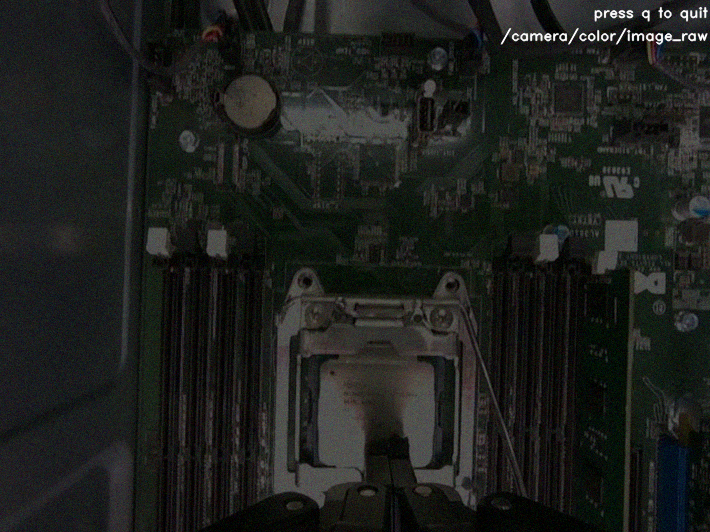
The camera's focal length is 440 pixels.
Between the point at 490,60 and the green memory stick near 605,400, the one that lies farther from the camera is the point at 490,60.
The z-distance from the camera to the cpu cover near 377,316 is 162 mm.
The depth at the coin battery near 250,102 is 162 mm.
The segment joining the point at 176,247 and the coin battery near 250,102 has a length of 60 mm.
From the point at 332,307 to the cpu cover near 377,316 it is 17 mm.
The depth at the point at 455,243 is 169 mm.
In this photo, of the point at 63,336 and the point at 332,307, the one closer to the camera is the point at 63,336.
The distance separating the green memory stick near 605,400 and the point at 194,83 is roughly 188 mm.
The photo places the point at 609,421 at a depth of 145 mm.
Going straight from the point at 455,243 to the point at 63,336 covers 134 mm.
